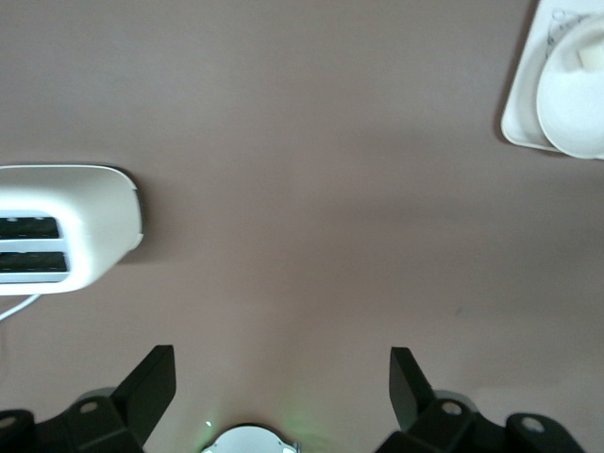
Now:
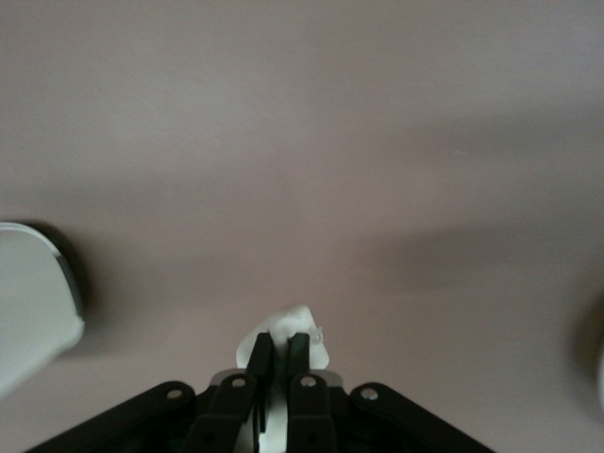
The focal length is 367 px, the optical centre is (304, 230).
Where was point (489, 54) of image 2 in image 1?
[398, 112]
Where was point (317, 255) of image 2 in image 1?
[297, 205]
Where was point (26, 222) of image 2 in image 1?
[111, 166]
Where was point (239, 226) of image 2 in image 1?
[254, 184]
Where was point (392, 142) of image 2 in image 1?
[346, 148]
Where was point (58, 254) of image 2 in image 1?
[134, 188]
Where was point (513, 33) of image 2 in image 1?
[409, 104]
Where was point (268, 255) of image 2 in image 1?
[269, 203]
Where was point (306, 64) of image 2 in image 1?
[307, 100]
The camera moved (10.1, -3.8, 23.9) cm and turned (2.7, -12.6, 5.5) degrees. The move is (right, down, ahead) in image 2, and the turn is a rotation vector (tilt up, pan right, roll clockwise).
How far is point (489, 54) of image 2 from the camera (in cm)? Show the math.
Match in image 1: (398, 112)
Lens distortion: small
Without the rotation = (398, 112) rotated by (-2.7, 12.6, -5.5) degrees = (476, 109)
Disparity in y = 109 - 54 = 55 px
Pixels from centre = 109 - 230 = -121 px
Depth = (focal length * move down - pixels from centre * move ahead) / disparity = (367 * (-3.8) - (-121) * 23.9) / 55 = (-1394.6 - (-2891.9)) / 55 = 1497.3 / 55 = 27.2 cm
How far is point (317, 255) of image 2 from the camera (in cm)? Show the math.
Match in image 1: (297, 205)
Lens distortion: small
Without the rotation = (297, 205) rotated by (-2.7, 12.6, -5.5) degrees = (377, 219)
Disparity in x = 377 - 317 = 60 px
Pixels from centre = 377 - 304 = 73 px
Depth = (focal length * move right - pixels from centre * move ahead) / disparity = (367 * 10.1 - 73 * 23.9) / 60 = (3706.7 - 1744.7) / 60 = 1962 / 60 = 32.7 cm
